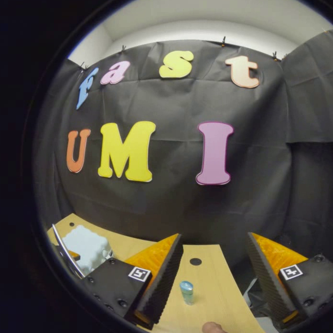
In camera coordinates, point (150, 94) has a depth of 75.5cm.
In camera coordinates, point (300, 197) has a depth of 55.8cm.
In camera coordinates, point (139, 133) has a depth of 74.0cm.
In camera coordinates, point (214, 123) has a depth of 65.7cm.
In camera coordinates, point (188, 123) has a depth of 69.1cm.
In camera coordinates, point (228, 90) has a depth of 66.4cm.
